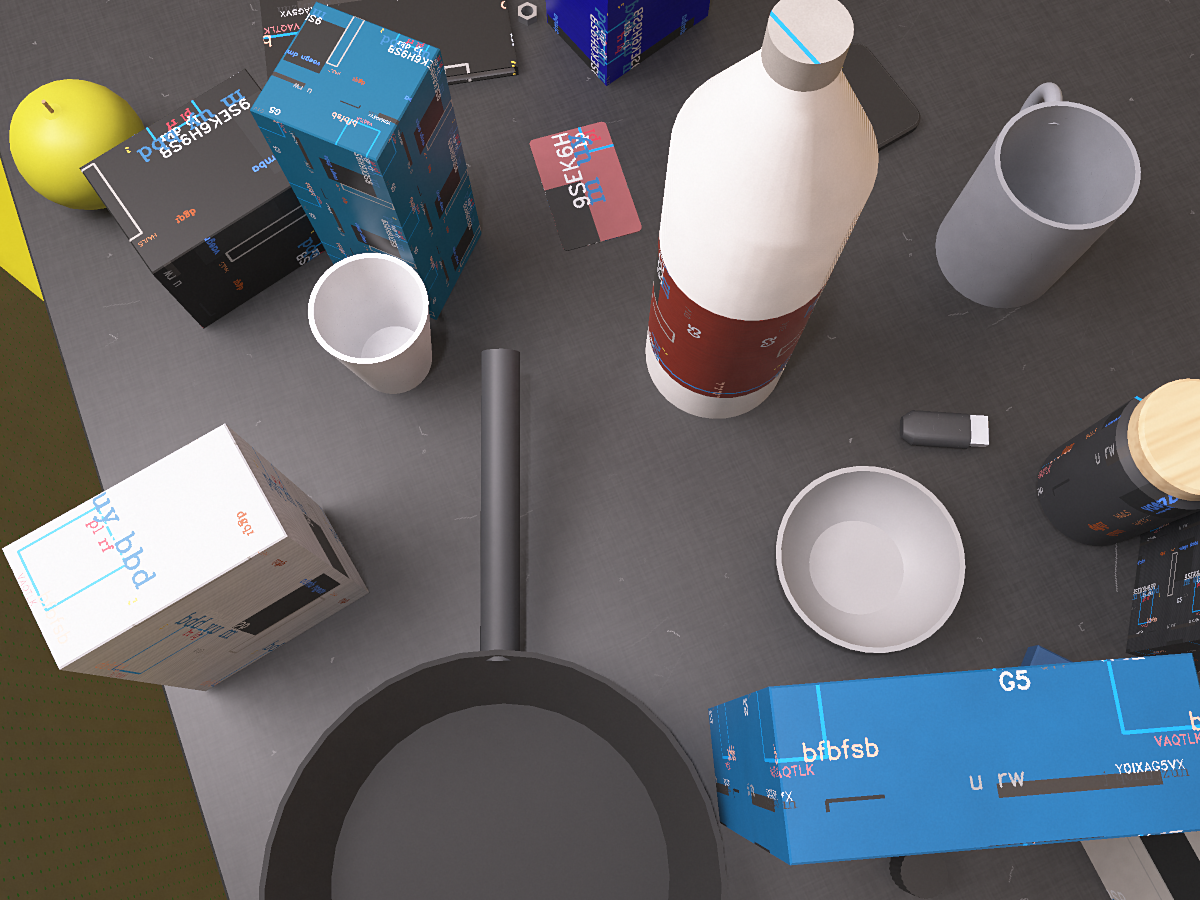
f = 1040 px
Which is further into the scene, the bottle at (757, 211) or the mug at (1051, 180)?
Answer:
The mug.
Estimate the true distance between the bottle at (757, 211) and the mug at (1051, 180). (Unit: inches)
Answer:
13.1 inches.
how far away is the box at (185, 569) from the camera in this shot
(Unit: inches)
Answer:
17.7 inches.
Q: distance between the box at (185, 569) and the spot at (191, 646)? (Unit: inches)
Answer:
3.2 inches.
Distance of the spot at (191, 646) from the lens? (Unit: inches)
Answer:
20.3 inches.
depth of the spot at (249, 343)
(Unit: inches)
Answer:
26.1 inches.
